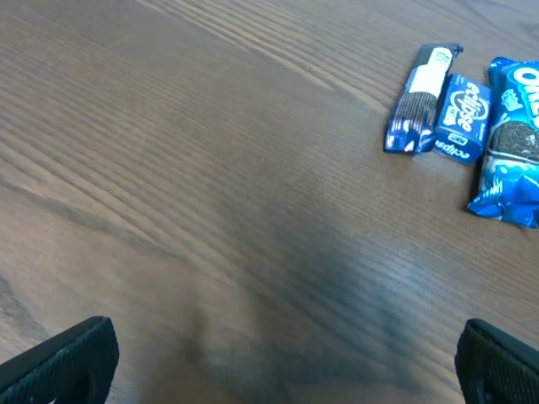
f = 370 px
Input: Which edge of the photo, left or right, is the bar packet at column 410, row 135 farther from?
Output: left
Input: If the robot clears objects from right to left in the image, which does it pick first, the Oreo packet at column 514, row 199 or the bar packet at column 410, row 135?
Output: the Oreo packet
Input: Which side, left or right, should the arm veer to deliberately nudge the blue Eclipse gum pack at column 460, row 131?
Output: right
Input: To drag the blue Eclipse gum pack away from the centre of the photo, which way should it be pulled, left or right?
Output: right
